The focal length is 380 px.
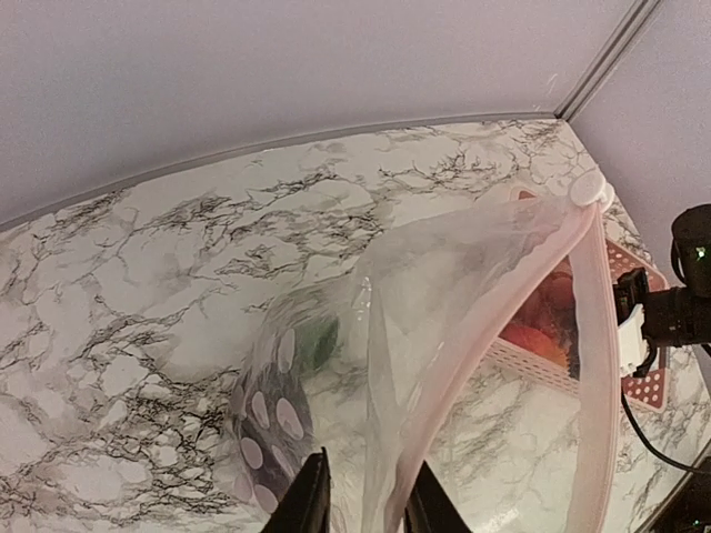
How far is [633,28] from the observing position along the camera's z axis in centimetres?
45.7

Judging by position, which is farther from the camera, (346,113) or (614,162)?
(614,162)

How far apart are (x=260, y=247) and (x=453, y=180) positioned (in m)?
0.288

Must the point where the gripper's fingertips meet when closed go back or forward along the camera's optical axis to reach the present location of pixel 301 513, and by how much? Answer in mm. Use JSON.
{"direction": "back", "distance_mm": 28}

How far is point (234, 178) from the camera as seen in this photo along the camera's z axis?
1.494ft

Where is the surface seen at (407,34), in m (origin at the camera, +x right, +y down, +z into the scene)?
(0.058, -0.308, 0.415)

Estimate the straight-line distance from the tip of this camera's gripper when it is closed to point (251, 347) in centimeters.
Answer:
30.7

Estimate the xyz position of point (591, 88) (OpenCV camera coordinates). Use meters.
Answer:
(0.464, -0.376, 0.599)

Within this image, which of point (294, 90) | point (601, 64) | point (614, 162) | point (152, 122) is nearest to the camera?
point (152, 122)

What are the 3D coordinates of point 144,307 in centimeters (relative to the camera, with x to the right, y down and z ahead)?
(-24.2, 3.7, 36.9)

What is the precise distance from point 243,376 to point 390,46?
0.434 meters

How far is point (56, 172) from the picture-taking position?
0.368m

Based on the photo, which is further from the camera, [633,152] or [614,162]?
[614,162]

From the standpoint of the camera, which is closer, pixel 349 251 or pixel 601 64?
pixel 349 251

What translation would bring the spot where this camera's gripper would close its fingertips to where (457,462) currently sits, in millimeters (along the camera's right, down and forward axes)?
(102, 152, 271)

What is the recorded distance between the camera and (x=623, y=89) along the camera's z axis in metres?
0.544

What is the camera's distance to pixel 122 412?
319mm

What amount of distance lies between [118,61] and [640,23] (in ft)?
2.654

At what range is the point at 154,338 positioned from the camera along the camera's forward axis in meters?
0.358

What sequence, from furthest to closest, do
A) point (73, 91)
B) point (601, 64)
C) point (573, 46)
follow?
1. point (601, 64)
2. point (573, 46)
3. point (73, 91)

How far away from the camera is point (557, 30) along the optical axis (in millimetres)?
465

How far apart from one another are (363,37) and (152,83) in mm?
257

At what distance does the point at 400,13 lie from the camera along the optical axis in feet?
1.251

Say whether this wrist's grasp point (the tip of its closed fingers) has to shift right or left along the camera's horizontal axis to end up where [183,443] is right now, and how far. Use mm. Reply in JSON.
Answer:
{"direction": "left", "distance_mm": 180}

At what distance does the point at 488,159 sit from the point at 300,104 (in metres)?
0.301

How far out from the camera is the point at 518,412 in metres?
0.399

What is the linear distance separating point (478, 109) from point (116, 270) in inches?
24.27
